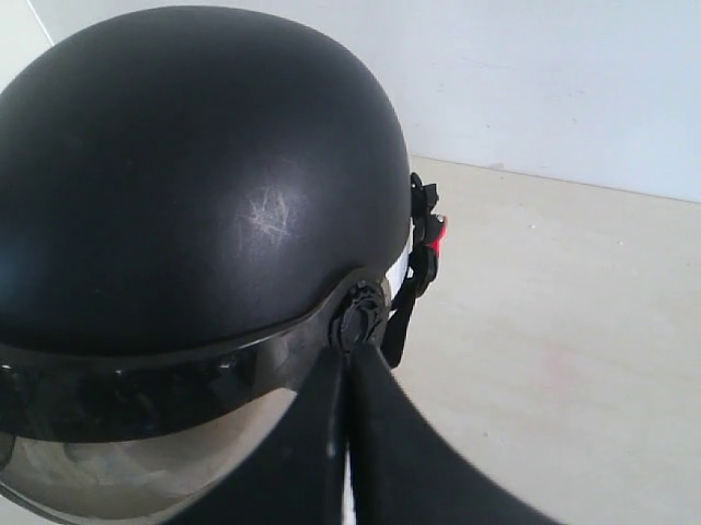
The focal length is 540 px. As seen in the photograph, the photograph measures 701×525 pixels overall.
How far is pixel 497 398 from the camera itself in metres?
0.50

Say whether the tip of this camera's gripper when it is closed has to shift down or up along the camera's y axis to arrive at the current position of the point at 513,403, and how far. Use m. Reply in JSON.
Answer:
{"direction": "down", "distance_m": 0.115}

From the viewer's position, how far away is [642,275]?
56.8 centimetres

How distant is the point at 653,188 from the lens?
0.64 m

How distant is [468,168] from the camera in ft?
2.40

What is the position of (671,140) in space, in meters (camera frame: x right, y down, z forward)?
(0.346, -0.109, 0.584)

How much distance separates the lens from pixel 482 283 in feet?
1.95

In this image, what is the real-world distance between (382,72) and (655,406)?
477 millimetres

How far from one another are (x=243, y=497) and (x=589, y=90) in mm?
619

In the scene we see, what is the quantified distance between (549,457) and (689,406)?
130 millimetres

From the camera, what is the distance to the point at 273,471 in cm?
7.1

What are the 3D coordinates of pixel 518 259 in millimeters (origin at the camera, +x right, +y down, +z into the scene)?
(190, 20, 608)

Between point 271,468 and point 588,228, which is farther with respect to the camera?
point 588,228

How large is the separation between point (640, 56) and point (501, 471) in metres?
0.42

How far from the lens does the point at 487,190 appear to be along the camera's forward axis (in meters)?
0.70

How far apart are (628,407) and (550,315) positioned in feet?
0.36

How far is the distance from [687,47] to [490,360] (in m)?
0.35

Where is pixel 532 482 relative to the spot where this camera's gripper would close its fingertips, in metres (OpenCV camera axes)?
(0.150, 0.164, 0.324)

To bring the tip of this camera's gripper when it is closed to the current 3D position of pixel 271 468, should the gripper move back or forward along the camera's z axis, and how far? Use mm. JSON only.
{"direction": "back", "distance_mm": 49}

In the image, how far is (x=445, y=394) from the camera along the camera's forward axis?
0.51 metres

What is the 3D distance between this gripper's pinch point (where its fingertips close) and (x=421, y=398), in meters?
0.41

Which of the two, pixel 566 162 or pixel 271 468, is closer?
pixel 271 468

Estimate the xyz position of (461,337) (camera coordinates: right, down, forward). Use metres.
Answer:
(0.115, 0.097, 0.550)

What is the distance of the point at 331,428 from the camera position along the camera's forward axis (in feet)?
0.27
